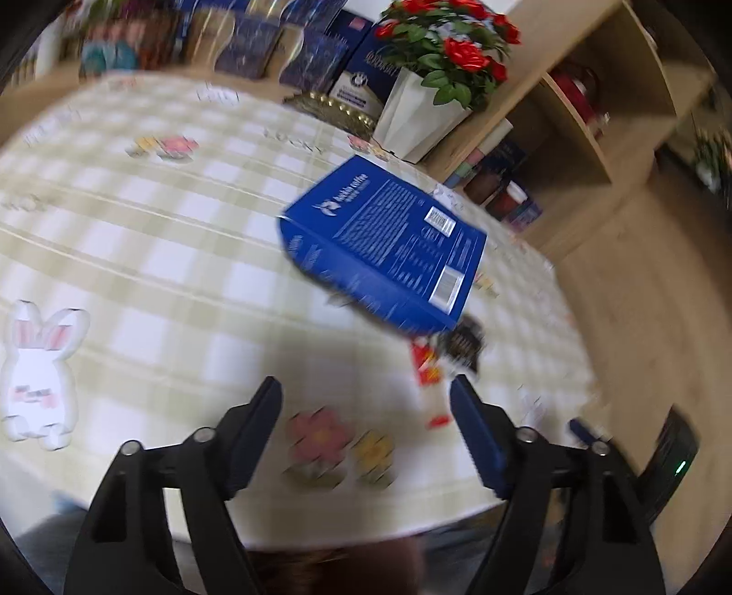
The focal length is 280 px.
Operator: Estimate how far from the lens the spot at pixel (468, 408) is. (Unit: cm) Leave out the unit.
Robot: 9.2
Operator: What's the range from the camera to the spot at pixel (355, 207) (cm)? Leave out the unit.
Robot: 21.8
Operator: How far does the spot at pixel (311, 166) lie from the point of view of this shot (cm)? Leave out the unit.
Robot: 32.0
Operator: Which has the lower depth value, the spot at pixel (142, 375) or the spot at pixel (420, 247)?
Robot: spot at pixel (142, 375)
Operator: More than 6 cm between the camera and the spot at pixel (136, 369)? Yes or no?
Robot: Yes.
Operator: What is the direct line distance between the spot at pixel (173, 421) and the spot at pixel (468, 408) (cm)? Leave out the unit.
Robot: 15.1
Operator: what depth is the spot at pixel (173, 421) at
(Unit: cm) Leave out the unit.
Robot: 12.2
